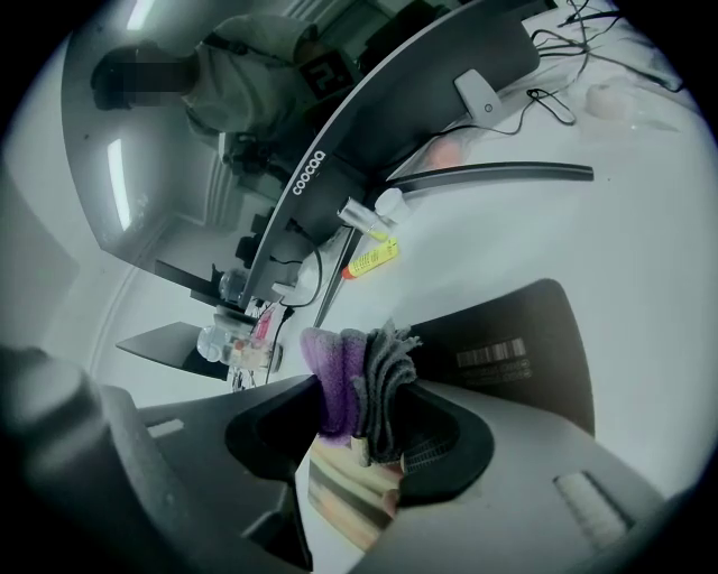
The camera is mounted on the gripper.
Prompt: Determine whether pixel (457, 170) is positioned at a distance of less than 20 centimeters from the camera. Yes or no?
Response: Yes

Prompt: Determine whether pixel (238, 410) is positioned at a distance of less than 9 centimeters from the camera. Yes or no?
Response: Yes

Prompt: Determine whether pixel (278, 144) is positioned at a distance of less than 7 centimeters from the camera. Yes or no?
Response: No

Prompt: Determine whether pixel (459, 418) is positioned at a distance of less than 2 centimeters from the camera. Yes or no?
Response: No

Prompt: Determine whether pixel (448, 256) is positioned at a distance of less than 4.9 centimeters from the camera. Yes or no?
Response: No

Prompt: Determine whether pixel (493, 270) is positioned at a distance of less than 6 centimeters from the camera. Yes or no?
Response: No

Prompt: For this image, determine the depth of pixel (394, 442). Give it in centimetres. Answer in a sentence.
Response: The image puts pixel (394, 442) at a depth of 7.6 centimeters.

